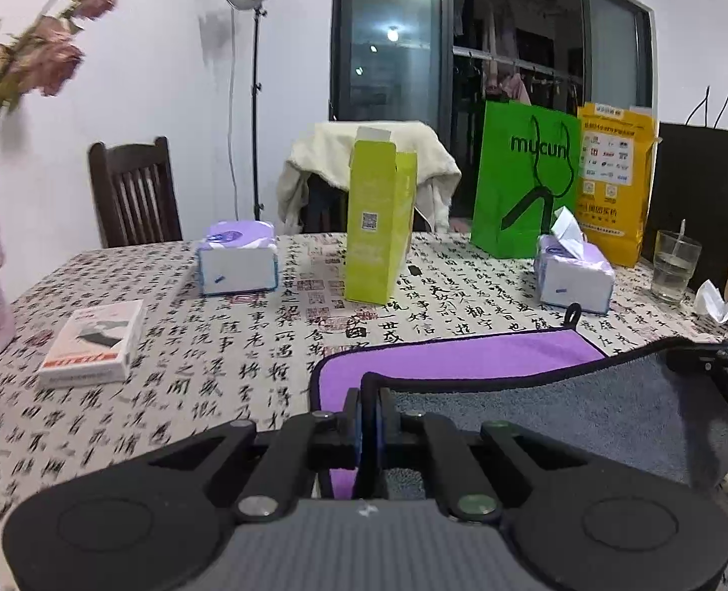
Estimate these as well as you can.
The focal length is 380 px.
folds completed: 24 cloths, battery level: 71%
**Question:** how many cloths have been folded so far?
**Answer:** 24 cloths have been folded so far.

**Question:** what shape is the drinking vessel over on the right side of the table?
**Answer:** it's roughly cylindrical with an open top.

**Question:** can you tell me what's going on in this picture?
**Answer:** a black gripper is reaching over a table with a calligraphy-print cover, where there are cloths, tissue packs, boxes, bags and a glass, with chairs and a window behind.

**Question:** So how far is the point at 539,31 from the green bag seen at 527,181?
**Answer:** Somewhere around 3.61 meters.

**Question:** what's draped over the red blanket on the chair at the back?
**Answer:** the blanket is actually cream-white, with nothing obvious on it

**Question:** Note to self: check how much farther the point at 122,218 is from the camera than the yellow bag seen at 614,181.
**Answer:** 0.20 meters farther.

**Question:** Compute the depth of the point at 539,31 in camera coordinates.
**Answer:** Maybe 2.76 meters.

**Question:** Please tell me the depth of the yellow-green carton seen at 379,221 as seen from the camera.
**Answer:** It's about 0.39 meters away.

